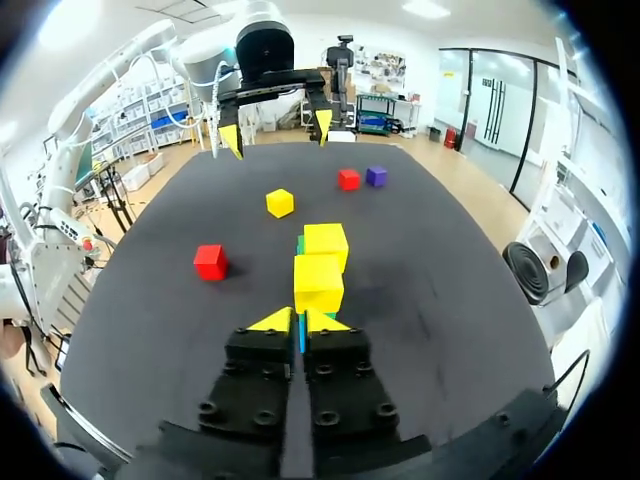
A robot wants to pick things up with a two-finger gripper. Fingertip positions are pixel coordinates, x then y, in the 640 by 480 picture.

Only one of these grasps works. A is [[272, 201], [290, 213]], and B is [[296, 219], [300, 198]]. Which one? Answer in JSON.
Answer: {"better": "A", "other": "slips"}

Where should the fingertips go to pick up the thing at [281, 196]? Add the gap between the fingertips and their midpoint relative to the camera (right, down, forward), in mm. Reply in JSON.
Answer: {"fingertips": [[266, 213], [294, 201]], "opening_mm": 54, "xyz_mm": [-40, -40, 332]}

